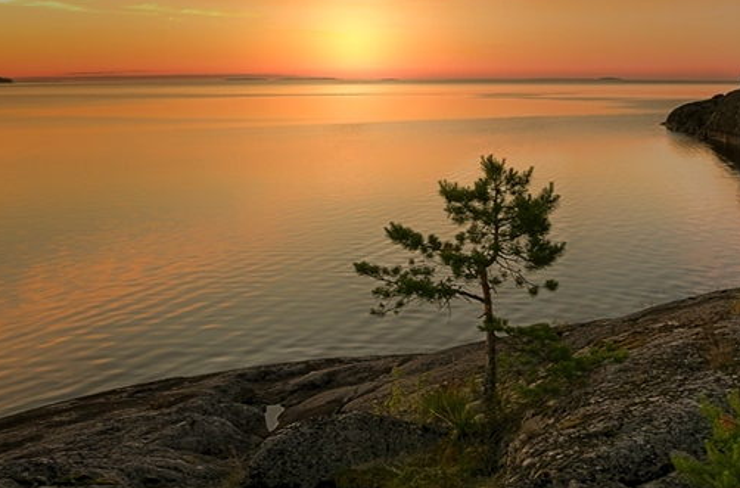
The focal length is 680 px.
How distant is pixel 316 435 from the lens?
55.7ft

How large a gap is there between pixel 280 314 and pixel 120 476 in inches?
766

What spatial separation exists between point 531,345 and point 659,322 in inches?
380

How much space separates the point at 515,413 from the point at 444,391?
2.97 metres

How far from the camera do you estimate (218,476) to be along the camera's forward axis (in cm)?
1859

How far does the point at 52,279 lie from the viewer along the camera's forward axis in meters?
43.3

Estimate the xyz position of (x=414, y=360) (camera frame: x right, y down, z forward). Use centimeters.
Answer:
(197, 481, 2874)

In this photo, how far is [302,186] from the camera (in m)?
77.1

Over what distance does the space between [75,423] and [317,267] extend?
2133 cm

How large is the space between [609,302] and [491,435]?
826 inches

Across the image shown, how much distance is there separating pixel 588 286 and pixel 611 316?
187 inches

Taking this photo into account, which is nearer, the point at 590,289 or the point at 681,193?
the point at 590,289

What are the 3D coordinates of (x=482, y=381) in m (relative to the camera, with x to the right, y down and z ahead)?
(3.48, 4.14, 20.81)

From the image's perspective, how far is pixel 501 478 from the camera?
13998mm

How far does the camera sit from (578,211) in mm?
58607

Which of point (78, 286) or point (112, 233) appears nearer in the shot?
point (78, 286)

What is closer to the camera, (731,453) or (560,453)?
(731,453)

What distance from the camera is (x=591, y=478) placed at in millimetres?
11578

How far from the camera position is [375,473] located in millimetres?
16039

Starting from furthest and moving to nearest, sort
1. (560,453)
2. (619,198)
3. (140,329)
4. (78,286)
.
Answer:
(619,198), (78,286), (140,329), (560,453)

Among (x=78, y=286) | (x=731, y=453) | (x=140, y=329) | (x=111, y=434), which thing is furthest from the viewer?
(x=78, y=286)

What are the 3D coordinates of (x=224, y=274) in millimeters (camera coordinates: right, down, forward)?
(-8657, 1812, 43109)

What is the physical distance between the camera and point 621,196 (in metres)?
65.2
